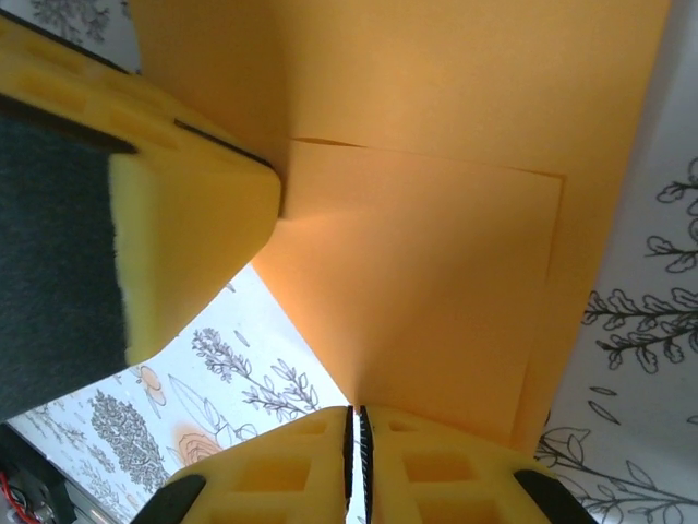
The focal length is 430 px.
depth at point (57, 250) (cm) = 5.1
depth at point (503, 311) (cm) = 7.4
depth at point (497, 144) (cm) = 6.5
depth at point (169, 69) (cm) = 9.2
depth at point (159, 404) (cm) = 16.1
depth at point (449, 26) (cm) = 6.2
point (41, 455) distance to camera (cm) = 28.6
